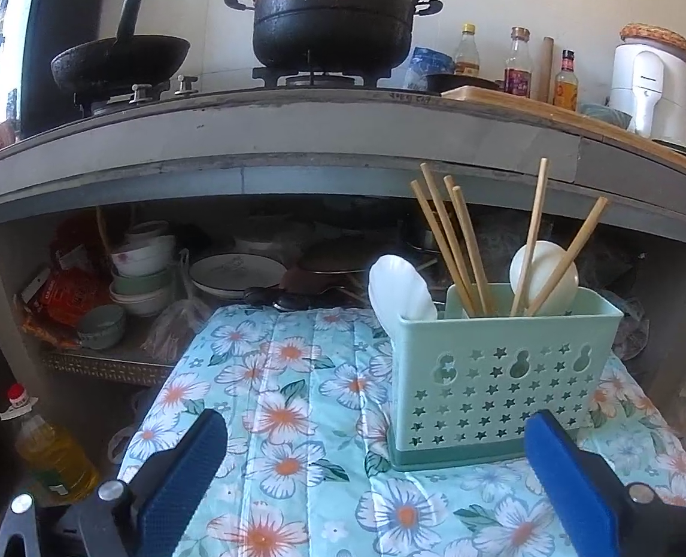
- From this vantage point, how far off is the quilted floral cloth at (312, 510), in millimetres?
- About 231 mm from the camera.
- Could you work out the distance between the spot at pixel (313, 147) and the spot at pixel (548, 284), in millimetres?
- Around 246 mm.
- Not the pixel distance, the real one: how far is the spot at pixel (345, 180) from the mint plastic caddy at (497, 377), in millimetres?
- ~267 mm
